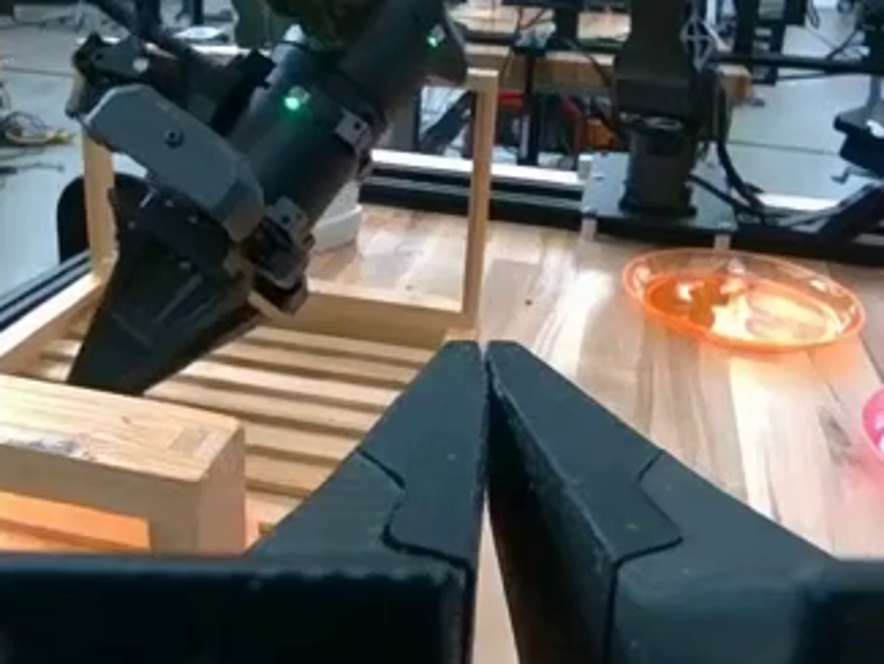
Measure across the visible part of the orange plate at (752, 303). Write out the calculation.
True size ≈ 16.3 cm
Edges: (623, 281), (864, 321)
Size in the image = √((864 − 623)² + (321 − 281)²) = 244 px
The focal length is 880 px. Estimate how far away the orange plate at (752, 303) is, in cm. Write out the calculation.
Distance = focal length × true size / size in the image = 880 × 16.3 / 244 = 58.8 cm
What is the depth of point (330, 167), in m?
0.347
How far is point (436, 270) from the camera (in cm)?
66.5
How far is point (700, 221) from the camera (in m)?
0.731
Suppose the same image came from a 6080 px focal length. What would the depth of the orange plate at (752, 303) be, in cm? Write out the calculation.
Distance = focal length × true size / size in the image = 6080 × 16.3 / 244 = 406.2 cm
